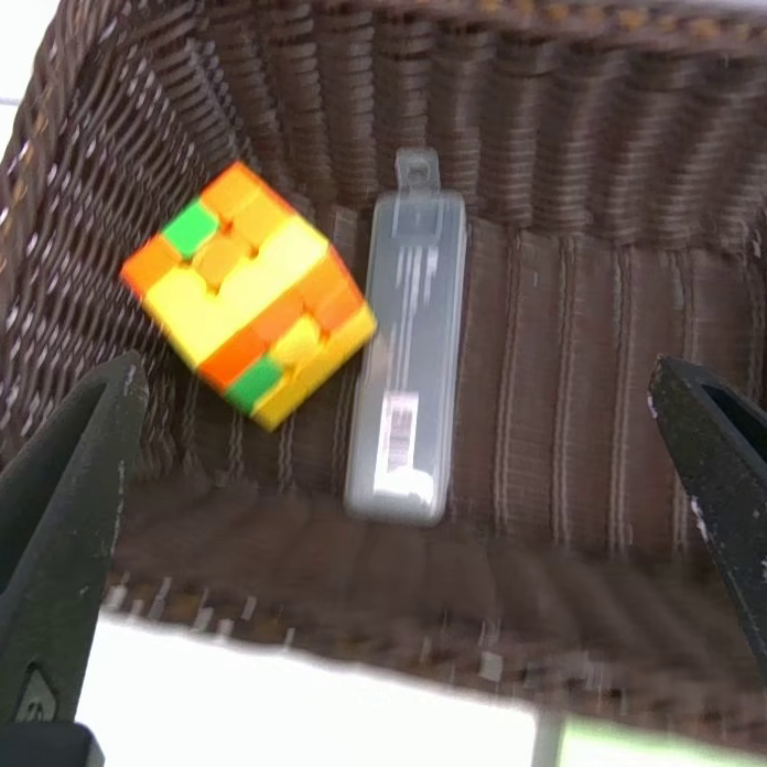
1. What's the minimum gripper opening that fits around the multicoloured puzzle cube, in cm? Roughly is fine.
Probably around 8cm.
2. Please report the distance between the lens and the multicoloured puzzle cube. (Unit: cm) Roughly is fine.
Estimated at 23cm.
